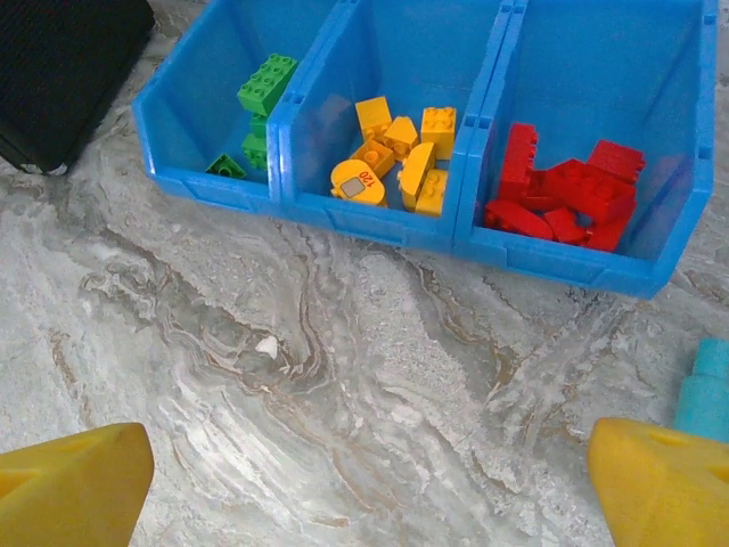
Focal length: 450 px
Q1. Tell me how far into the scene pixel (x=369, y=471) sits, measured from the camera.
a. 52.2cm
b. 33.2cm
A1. b

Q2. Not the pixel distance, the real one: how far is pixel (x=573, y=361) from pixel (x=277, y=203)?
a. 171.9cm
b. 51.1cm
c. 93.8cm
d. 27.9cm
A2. d

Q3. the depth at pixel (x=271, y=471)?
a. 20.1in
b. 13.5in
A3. b

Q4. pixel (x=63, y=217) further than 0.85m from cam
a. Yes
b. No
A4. b

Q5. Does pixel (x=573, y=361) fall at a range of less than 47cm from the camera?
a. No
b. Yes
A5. b

